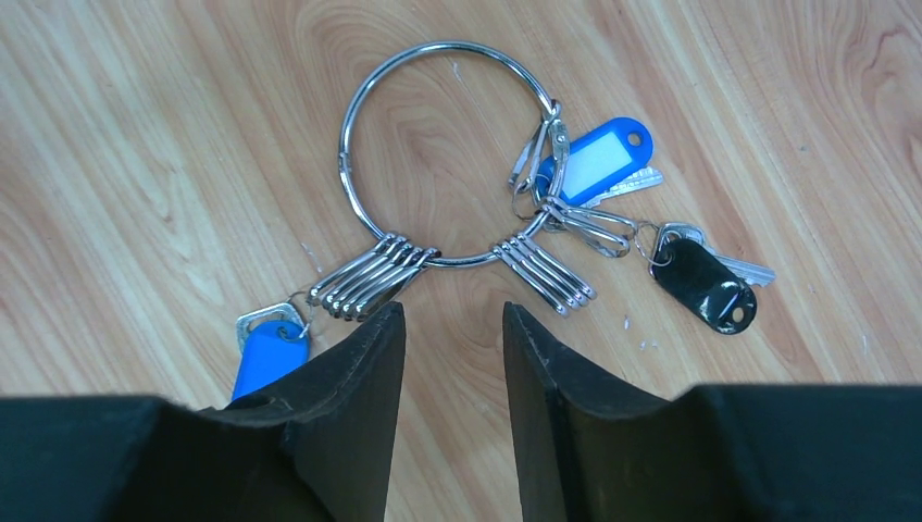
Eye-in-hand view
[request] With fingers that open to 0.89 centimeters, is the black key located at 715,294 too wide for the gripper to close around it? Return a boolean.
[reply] True
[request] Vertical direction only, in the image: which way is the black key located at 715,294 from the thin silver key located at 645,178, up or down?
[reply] Down.
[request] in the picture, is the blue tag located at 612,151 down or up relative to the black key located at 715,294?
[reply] Up.
